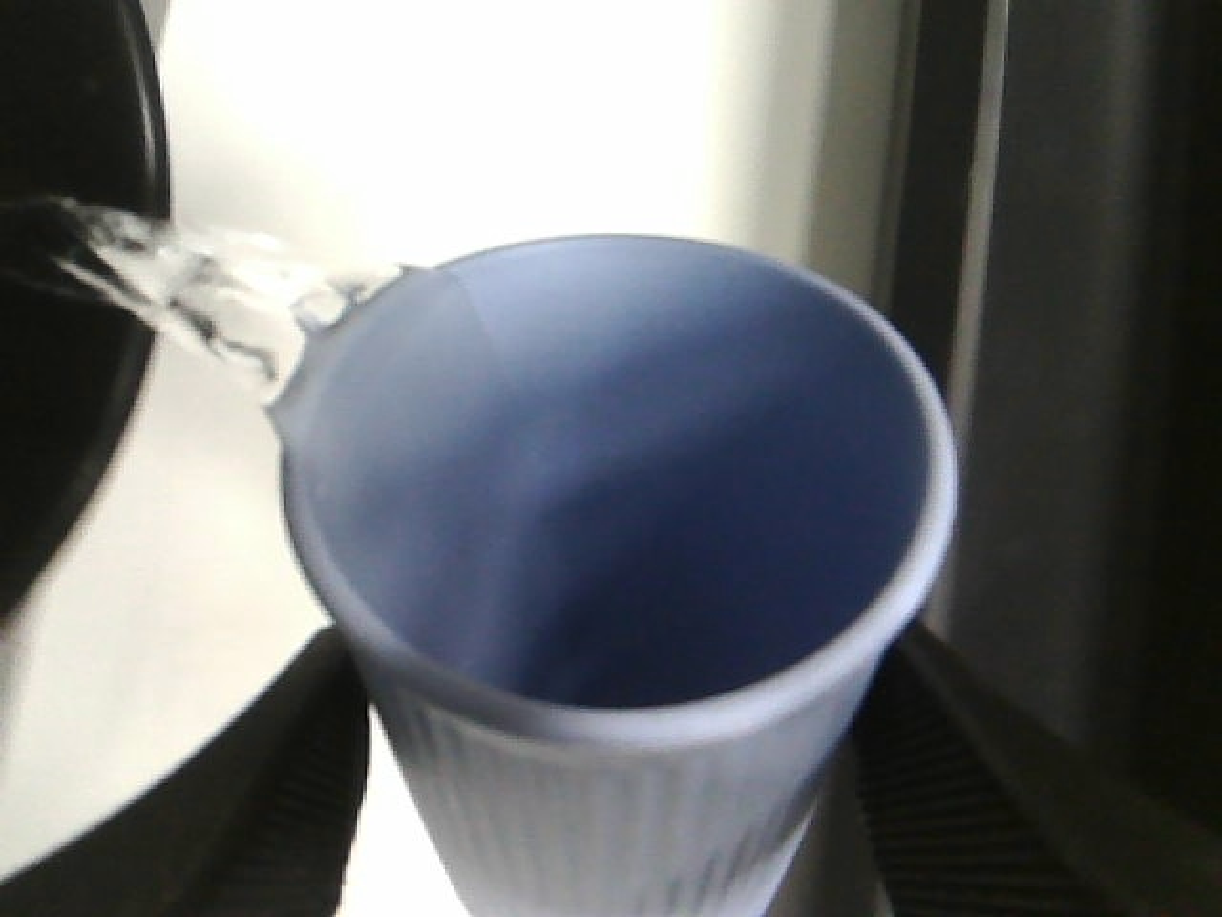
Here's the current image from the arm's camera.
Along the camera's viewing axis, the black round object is 19.1 centimeters out.
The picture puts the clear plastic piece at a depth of 15.4 centimeters.
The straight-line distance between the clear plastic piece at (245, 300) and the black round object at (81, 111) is 7.4 centimeters.
